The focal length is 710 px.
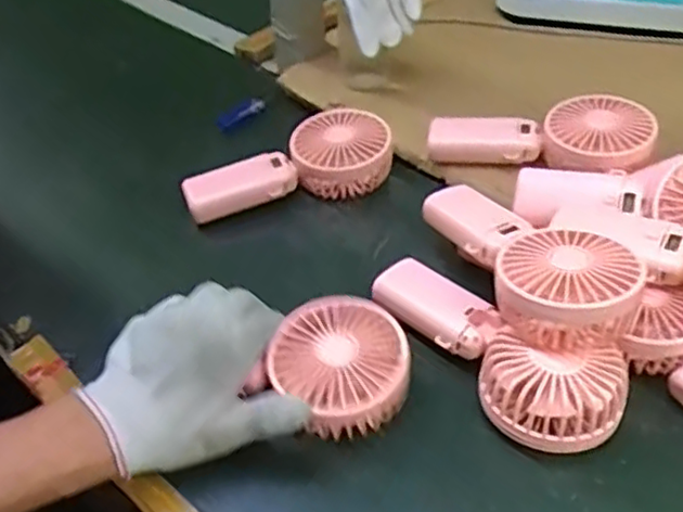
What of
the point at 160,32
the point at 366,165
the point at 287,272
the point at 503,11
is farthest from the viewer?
the point at 160,32

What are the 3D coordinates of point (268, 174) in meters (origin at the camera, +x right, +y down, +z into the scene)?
(-0.060, -0.067, 0.583)

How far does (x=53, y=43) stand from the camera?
0.852 metres

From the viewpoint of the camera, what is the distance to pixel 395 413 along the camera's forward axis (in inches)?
17.28

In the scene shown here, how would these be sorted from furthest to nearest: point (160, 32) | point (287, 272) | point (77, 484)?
point (160, 32) → point (287, 272) → point (77, 484)

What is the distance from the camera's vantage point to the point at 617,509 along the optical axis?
407mm

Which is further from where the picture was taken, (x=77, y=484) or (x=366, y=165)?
(x=366, y=165)

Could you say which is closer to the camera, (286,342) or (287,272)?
(286,342)

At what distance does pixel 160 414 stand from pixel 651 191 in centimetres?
36.5

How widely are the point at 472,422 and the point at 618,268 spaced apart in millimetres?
130

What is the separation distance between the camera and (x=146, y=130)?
1040 mm

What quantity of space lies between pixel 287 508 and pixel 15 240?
0.666 meters

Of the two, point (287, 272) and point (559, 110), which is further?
point (559, 110)

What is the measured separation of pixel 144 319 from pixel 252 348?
7.0cm

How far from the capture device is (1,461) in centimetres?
37.9

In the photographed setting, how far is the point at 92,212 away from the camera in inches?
41.00

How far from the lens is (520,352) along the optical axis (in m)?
0.434

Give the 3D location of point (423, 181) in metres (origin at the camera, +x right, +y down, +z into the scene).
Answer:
(0.071, -0.064, 0.615)

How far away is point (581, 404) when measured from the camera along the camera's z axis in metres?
0.405

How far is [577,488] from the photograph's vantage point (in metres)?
0.418

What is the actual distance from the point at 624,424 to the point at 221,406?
0.820 ft

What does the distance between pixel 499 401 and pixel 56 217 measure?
2.386 ft

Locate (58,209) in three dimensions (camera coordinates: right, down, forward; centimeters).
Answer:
(-38.4, -6.2, 96.1)
